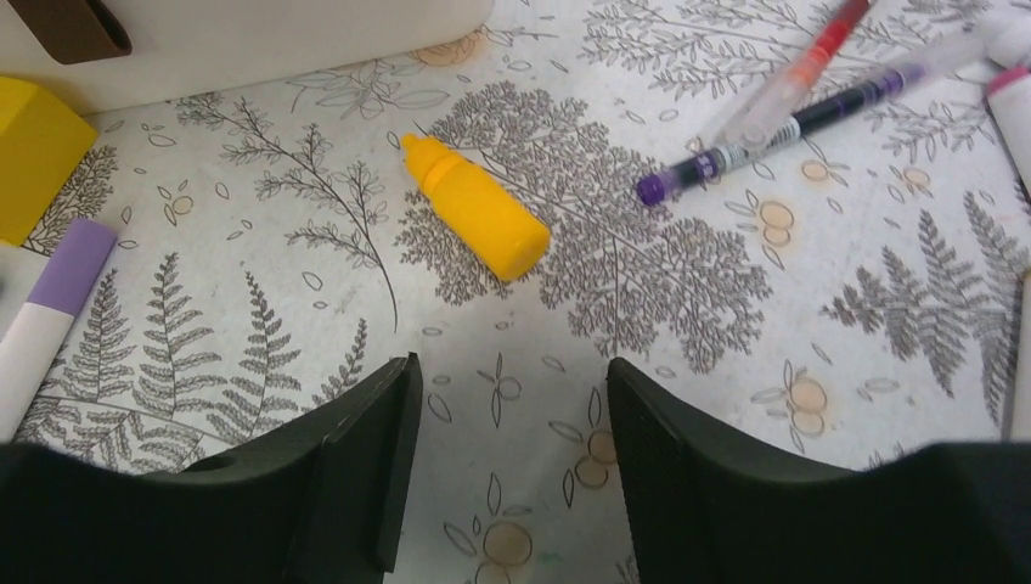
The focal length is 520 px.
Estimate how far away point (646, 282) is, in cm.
16.5
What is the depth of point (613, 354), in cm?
15.6
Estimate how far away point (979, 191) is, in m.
0.17
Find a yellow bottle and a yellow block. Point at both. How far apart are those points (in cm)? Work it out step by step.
Yellow bottle: pixel (482, 212), depth: about 15.8 cm
Yellow block: pixel (48, 136), depth: about 17.7 cm
Offset across the image: about 15.3 cm
Depth offset = 17.7 - 15.8 = 1.9 cm
Straight-line distance = sqrt(offset across the image^2 + depth offset^2) = sqrt(15.3^2 + 1.9^2) = 15.4 cm
